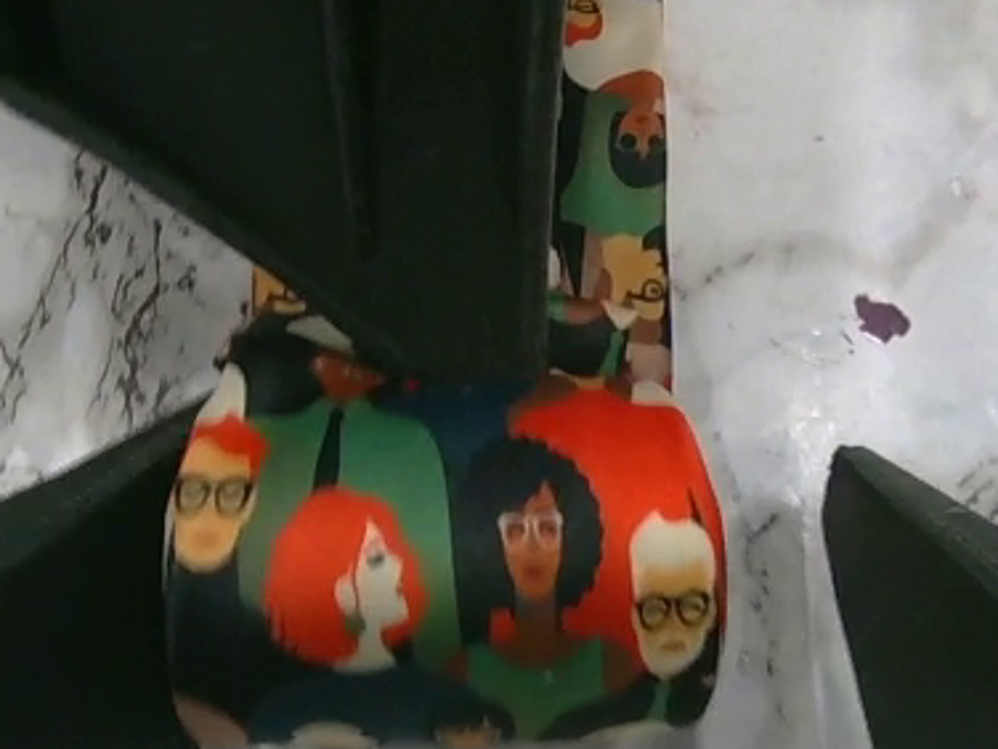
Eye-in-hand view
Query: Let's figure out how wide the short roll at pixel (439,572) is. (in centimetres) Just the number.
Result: 4.3
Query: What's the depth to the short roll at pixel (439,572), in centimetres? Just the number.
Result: 11.8
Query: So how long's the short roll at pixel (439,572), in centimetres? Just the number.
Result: 6.4
